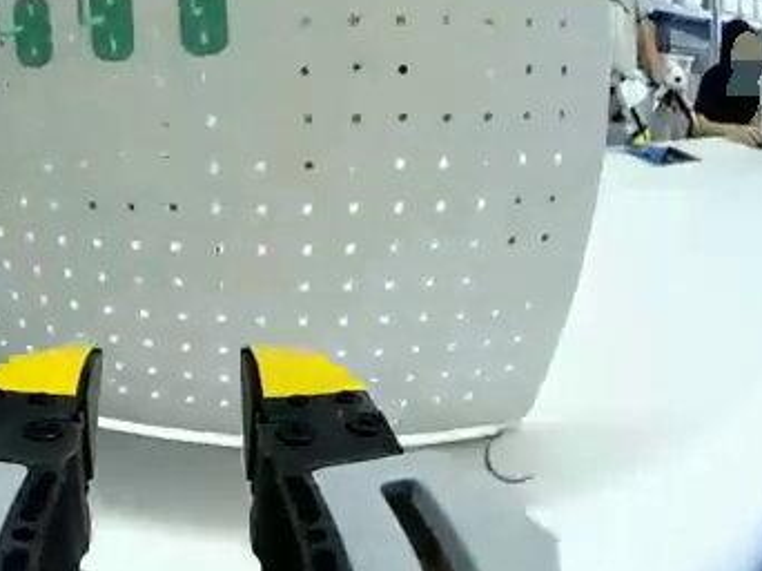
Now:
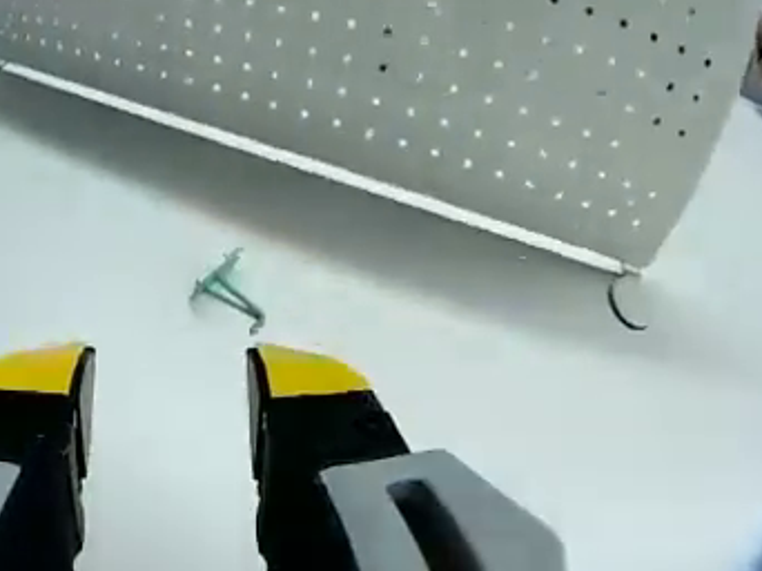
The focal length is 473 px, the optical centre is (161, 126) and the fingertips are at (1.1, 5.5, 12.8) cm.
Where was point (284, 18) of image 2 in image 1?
[109, 287]
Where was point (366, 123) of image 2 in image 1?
[218, 371]
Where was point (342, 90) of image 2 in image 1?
[185, 345]
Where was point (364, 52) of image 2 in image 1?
[198, 308]
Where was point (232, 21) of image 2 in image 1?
[57, 291]
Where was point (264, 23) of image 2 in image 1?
[89, 292]
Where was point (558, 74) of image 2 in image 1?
[413, 275]
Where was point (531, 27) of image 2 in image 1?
[375, 248]
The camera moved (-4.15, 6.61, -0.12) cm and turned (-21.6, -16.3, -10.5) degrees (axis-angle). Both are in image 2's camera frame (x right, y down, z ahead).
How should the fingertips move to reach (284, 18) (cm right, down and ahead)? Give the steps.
In image 1: (109, 287)
Lens distortion: too large to triangulate
Estimated depth: about 31.9 cm
Right of the camera: about 8.6 cm
Down from the camera: about -7.6 cm
Offset = (right, down, depth) - fingertips = (8.6, -7.6, 31.9) - (1.1, 5.5, 12.8) = (7.5, -13.1, 19.1) cm
Is that point where the fingertips would close? no
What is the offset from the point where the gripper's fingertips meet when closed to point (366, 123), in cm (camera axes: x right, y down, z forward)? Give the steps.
In image 1: (218, 371)
Lens distortion: too large to triangulate
Estimated depth: about 31.7 cm
Right of the camera: about 14.7 cm
Down from the camera: about -0.2 cm
Offset = (right, down, depth) - fingertips = (14.7, -0.2, 31.7) - (1.1, 5.5, 12.8) = (13.6, -5.7, 18.9) cm
Is that point where the fingertips would close? no
